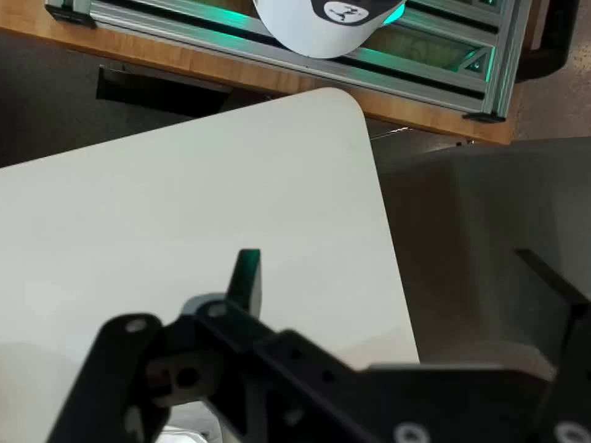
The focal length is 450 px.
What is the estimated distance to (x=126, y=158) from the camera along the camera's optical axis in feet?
1.56

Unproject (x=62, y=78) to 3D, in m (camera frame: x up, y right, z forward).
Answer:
(0.374, -0.608, 1.181)

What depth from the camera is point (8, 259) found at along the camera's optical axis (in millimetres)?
459

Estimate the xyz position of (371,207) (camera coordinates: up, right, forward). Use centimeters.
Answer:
(1.7, 9.1, 53.9)

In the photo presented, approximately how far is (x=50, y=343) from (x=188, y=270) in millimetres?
161

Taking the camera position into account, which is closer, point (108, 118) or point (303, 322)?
point (303, 322)

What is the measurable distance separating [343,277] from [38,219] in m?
0.34

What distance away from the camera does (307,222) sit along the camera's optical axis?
20.59 inches

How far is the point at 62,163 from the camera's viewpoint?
1.517 feet

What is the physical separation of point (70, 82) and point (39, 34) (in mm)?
776

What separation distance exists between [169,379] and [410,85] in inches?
21.58

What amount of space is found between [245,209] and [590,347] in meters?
0.43

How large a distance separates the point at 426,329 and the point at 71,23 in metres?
0.91

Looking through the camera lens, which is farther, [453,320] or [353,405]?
[453,320]

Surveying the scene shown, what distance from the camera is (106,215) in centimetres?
47.5

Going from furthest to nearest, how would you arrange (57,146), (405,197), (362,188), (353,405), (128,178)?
(57,146) → (405,197) → (362,188) → (128,178) → (353,405)

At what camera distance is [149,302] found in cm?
49.4

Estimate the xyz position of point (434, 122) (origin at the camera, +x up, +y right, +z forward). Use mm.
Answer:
(134, 189, 612)

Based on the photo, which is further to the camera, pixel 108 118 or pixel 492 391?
pixel 108 118

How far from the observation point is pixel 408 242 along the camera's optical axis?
102.9cm

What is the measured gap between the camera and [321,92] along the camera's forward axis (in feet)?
1.68

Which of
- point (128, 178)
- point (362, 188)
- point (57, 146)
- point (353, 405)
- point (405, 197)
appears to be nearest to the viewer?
point (353, 405)

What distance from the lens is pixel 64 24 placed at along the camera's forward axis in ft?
1.65
